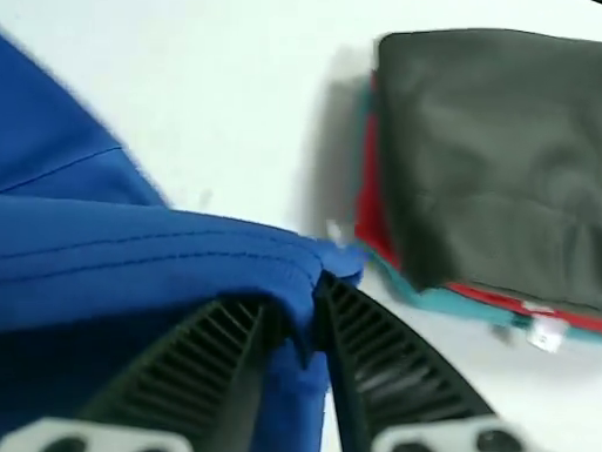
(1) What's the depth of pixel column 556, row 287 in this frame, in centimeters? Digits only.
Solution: 20.7
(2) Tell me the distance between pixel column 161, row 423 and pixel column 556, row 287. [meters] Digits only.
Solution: 0.173
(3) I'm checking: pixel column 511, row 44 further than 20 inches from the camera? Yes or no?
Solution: no
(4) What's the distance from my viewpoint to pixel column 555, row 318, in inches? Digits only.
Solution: 9.5
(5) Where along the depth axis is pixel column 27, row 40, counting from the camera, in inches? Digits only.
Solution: 10.5
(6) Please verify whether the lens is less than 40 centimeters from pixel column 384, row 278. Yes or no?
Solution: yes
